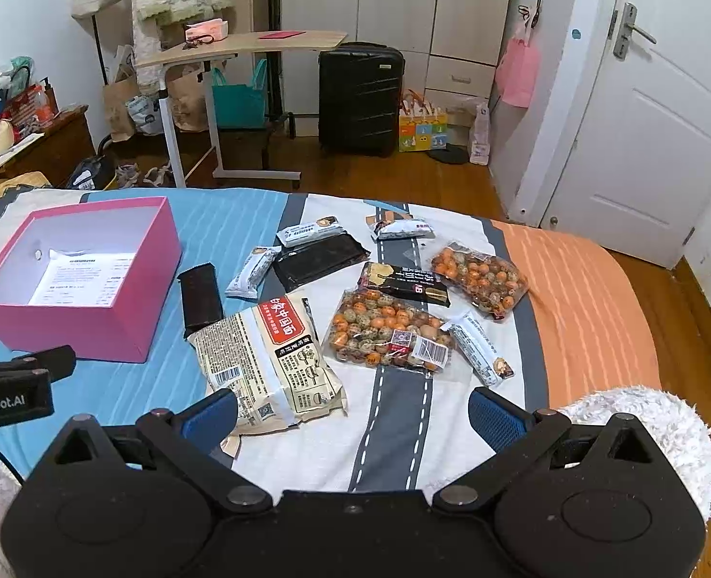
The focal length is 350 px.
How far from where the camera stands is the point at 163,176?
131.2 centimetres

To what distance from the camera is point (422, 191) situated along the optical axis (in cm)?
151.0

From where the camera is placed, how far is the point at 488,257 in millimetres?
573

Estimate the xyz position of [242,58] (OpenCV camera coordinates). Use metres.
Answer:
(-0.582, -1.216, 1.526)

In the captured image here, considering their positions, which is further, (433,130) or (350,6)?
(433,130)

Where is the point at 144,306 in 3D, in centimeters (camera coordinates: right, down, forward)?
(-28.0, 2.0, 41.6)

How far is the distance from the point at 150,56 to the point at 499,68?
149.6 cm

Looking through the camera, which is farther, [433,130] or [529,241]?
[433,130]

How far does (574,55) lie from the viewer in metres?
0.855

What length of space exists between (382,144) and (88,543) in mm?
1791

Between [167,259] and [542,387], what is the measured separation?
58.5 cm

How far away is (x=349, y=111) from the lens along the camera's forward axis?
4.961 ft

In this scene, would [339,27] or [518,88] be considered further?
[339,27]

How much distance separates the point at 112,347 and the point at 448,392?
44.3 cm

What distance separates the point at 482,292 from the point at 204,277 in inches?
16.67

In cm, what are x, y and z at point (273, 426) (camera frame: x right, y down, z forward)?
(-9.1, 15.1, 36.9)

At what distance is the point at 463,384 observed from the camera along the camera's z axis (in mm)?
437

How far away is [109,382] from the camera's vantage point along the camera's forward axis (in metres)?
0.395

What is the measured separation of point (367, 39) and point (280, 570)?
1.869 metres

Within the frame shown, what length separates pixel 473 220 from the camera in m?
0.659

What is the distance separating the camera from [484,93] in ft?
5.278

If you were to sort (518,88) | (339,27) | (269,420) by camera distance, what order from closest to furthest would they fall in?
(269,420) < (518,88) < (339,27)

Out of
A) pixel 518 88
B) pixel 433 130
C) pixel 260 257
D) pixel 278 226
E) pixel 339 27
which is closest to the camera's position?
pixel 260 257
